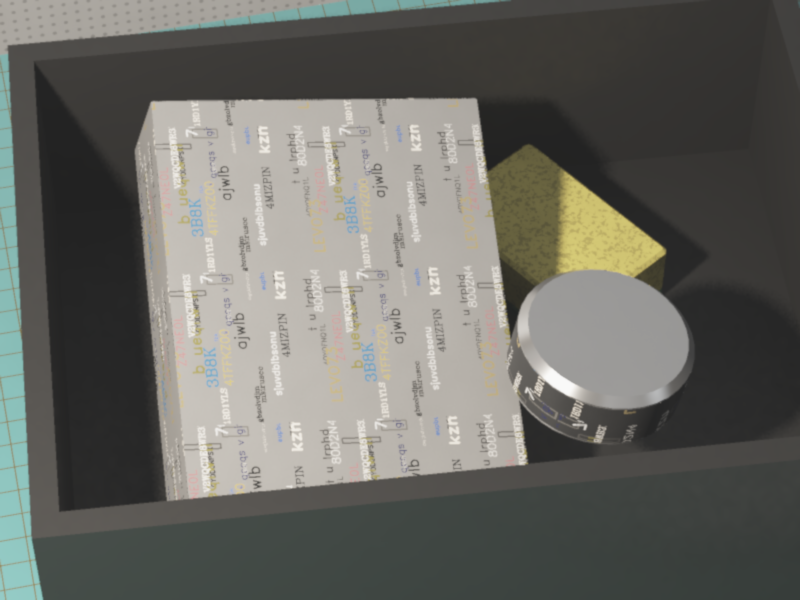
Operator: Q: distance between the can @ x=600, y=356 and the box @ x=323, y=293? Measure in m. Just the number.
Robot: 0.13
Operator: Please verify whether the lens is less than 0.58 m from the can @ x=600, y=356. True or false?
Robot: false
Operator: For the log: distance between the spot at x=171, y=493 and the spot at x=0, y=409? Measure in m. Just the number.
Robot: 0.14
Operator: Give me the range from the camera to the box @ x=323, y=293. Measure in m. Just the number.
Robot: 1.30
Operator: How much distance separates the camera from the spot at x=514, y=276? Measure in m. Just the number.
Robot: 1.40
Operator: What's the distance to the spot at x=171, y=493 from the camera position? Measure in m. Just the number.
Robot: 1.29
